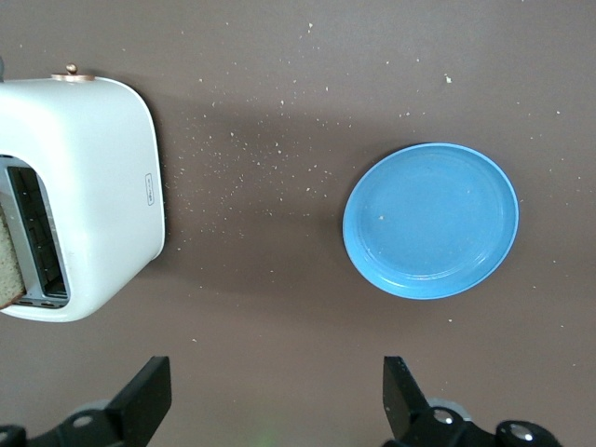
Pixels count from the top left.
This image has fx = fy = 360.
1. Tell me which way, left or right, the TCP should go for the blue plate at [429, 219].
In the photo, the blue plate at [429, 219] is found to the right of the gripper.
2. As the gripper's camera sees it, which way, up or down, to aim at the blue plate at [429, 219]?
In image space, the end effector points at the blue plate at [429, 219] after moving up.
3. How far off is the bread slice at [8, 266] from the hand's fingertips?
Right now, the bread slice at [8, 266] is 30.7 cm from the gripper tips.
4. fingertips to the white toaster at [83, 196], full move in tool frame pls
In gripper coordinates, the offset from the fingertips to the white toaster at [83, 196] is 17.8 cm to the left, 7.6 cm up and 15.1 cm forward.
